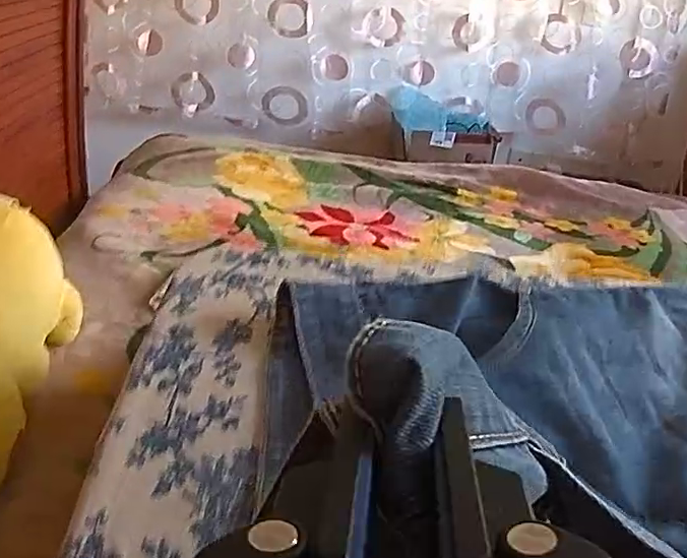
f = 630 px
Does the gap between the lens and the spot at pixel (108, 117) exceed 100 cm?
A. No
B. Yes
B
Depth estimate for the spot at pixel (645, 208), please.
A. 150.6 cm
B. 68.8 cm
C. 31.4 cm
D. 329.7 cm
A
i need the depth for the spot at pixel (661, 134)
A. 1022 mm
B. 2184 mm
B
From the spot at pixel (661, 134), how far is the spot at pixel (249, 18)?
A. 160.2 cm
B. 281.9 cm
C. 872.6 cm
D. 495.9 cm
A
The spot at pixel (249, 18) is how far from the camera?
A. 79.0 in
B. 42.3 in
A
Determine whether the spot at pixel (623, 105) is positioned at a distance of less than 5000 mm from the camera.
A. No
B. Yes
B
